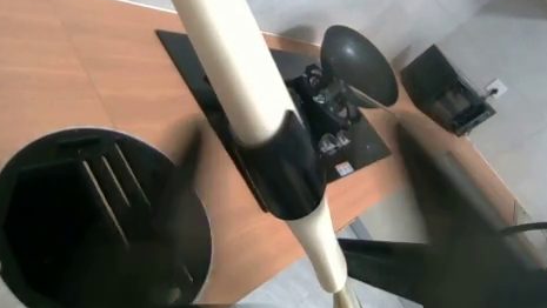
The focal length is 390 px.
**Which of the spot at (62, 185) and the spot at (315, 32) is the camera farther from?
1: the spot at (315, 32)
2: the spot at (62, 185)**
1

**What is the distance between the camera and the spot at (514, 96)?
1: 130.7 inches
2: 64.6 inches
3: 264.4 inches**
2

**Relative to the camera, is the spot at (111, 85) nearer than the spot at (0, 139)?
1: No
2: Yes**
1

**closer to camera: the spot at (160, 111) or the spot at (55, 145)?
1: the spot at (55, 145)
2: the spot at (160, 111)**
1

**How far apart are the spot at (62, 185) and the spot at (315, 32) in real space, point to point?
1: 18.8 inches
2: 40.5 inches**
2

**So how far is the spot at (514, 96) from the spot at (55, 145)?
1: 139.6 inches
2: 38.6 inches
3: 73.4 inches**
3

